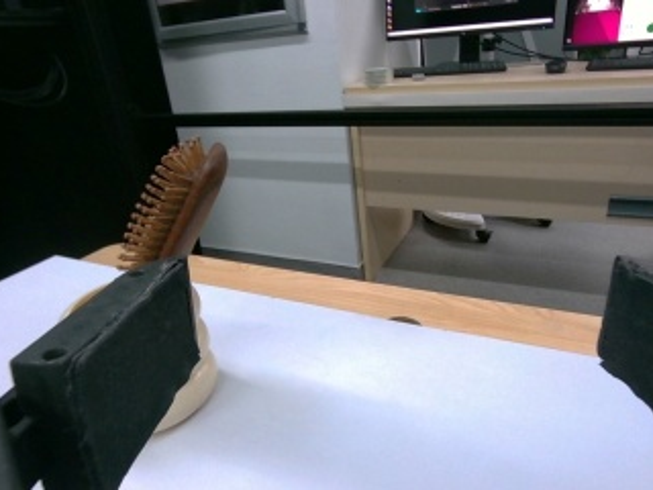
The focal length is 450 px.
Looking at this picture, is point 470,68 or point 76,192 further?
point 76,192

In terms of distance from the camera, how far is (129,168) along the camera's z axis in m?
1.564

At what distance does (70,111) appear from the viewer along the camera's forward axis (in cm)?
151.5

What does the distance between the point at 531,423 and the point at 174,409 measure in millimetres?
267

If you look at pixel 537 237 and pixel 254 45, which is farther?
pixel 537 237

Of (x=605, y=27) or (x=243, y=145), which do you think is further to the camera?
(x=243, y=145)

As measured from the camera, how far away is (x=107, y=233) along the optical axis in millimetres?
1690

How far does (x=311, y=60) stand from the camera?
1429 mm

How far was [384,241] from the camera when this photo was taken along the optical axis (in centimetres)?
182.9

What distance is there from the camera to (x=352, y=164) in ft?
5.074

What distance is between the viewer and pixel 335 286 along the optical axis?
1.842ft

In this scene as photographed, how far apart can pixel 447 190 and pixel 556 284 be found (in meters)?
0.556

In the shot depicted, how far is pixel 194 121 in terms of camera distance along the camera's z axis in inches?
54.46

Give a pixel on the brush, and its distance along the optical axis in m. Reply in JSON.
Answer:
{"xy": [176, 205], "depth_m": 0.290}

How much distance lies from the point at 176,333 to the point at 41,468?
30 mm

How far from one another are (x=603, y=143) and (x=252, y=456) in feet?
4.134

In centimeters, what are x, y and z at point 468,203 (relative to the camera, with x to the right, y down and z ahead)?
(47.2, -13.9, 144.2)

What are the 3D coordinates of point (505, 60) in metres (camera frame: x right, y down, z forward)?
(0.740, -0.766, 1.780)
